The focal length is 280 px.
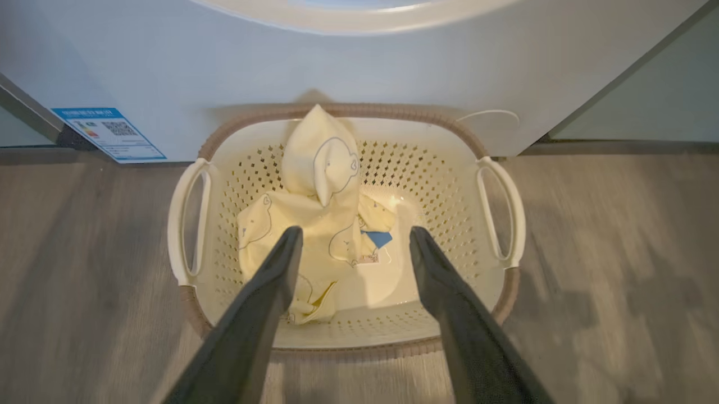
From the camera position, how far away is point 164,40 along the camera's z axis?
0.667 feet

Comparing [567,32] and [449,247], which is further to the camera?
[449,247]

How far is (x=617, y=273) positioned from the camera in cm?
42.6

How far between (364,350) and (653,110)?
46.9 cm

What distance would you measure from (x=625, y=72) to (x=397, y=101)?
0.785ft

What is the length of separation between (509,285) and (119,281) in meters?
0.468

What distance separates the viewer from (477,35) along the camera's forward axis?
0.220 m

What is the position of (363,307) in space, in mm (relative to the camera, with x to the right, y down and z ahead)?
(4, 147, 356)

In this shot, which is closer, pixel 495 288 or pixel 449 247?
pixel 495 288

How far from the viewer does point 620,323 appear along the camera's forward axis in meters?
0.399

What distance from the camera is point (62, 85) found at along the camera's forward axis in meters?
0.233

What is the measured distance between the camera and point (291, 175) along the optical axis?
0.288 m

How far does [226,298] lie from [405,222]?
0.842 feet

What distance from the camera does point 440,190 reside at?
0.358m

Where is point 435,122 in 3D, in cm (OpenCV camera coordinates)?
(8.3, -8.0, 30.0)

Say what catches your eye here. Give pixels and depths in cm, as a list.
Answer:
- cream perforated plastic basket (438, 184): 36.0 cm
- white washing machine (337, 61): 23.7 cm

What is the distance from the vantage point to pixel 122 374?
1.036 feet
